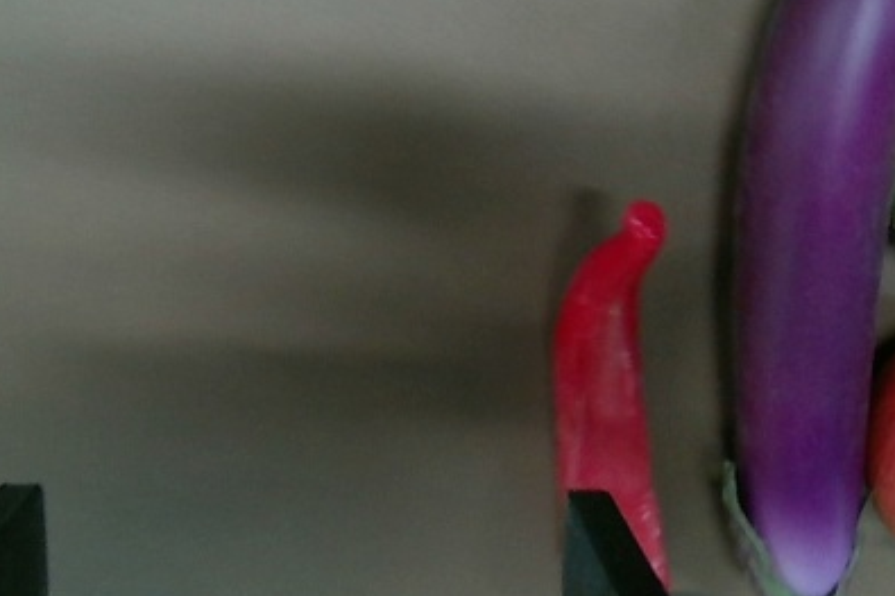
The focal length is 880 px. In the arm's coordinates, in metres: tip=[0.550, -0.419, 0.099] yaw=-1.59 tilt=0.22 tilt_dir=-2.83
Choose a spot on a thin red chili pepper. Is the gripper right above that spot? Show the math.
Thin red chili pepper: pixel (606, 454)
Going straight down, the gripper lands at: (301, 287)
Error right in the picture ≈ 0.090 m
Error up in the picture ≈ -0.051 m
Picture right, in the arm's axes = (cos(yaw), sin(yaw)) = (cos(-1.59), sin(-1.59)) = (-0.019, -1.000)
Picture up, in the arm's axes = (-sin(yaw), cos(yaw)) = (1.000, -0.019)
Move = error right × picture right + error up × picture up = 0.090 × (-0.019, -1.000) + (-0.051) × (1.000, -0.019) = (-0.053, -0.089) m
Target = tip + move = (0.550, -0.419) + (-0.053, -0.089) = (0.497, -0.508) m
Length of the move = √((-0.053)² + (-0.089)²) = 0.104 m
Lined up (within 0.02 m)? 0.104 ≥ 0.02, so no
